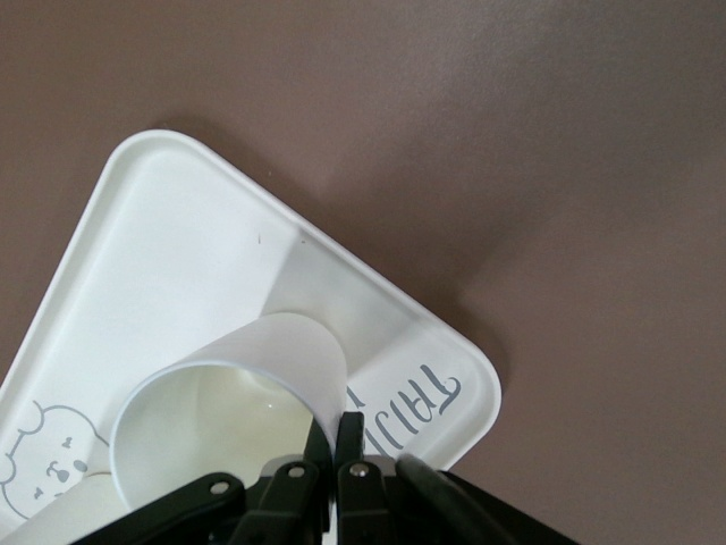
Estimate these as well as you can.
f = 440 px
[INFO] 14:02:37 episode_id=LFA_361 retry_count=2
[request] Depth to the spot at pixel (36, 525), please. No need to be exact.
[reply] 226 mm
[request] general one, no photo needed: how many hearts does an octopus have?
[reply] three hearts
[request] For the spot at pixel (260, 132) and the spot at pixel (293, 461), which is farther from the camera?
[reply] the spot at pixel (260, 132)
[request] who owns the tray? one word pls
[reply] Unknown
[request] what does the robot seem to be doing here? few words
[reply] gripping a white cup
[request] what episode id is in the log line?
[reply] episode id LFA_361
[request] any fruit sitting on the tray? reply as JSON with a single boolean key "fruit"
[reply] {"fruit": false}
